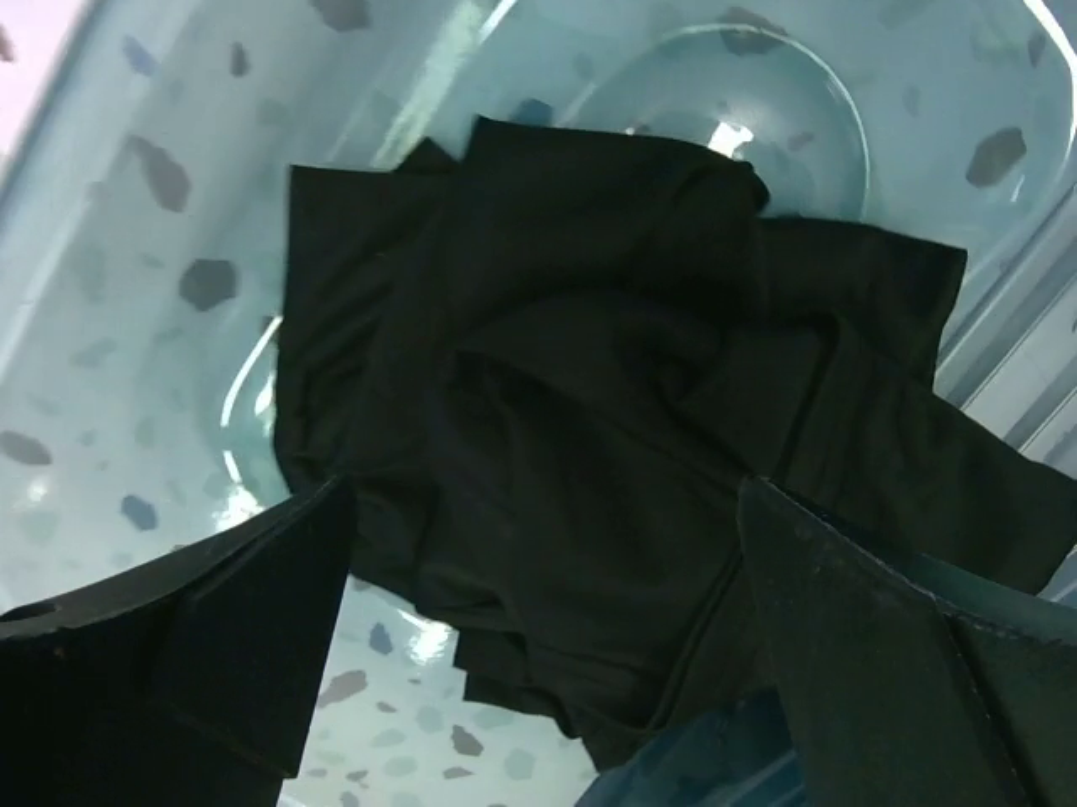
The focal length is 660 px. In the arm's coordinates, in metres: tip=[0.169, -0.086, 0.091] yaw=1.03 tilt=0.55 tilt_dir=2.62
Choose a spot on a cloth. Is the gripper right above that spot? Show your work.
Cloth: pixel (551, 337)
Going straight down, the gripper lands at: (547, 450)
Offset right in the picture ≈ 0.000 m
Offset up in the picture ≈ 0.031 m
Picture right, in the arm's axes = (cos(yaw), sin(yaw)) = (cos(1.03), sin(1.03)) = (0.515, 0.857)
Picture up, in the arm's axes = (-sin(yaw), cos(yaw)) = (-0.857, 0.515)
Move = offset right × picture right + offset up × picture up = 0.000 × (0.515, 0.857) + 0.031 × (-0.857, 0.515) = (-0.027, 0.016) m
Target = tip + move = (0.169, -0.086) + (-0.027, 0.016) = (0.142, -0.070) m
Length of the move = √((-0.027)² + 0.016²) = 0.031 m
Lined up (within 0.02 m)? 0.031 ≥ 0.02, so no
